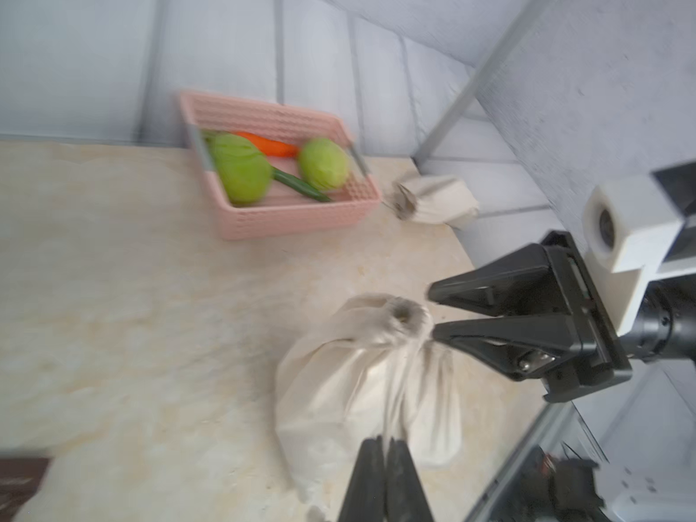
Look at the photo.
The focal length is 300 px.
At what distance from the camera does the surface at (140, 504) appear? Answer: 0.299 m
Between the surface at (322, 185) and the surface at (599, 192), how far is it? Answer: 0.495 m
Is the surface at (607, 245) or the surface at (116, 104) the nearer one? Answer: the surface at (607, 245)
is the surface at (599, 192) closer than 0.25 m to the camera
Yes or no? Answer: yes
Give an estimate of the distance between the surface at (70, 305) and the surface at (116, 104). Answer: 0.260 m
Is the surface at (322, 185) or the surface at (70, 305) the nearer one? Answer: the surface at (70, 305)
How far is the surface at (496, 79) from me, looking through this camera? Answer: 0.719 m
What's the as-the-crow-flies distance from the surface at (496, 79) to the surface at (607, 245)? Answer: 0.765 m
